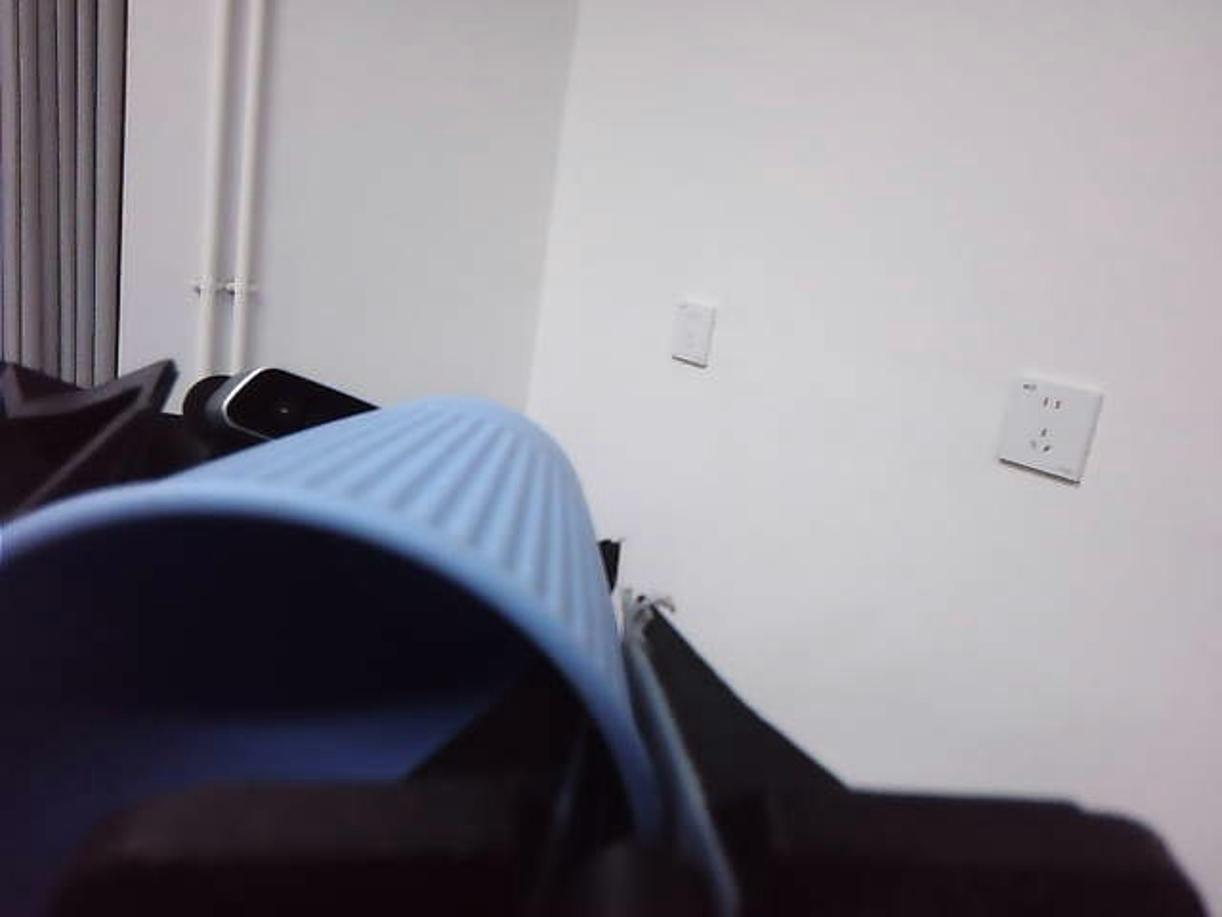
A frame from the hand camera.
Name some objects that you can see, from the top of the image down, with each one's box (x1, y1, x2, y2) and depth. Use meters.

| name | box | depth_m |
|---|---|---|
| white pipe | [229, 0, 265, 373] | 1.314 |
| white pipe | [197, 0, 233, 378] | 1.300 |
| white light switch | [672, 300, 716, 367] | 1.147 |
| white wall socket | [999, 378, 1104, 483] | 0.826 |

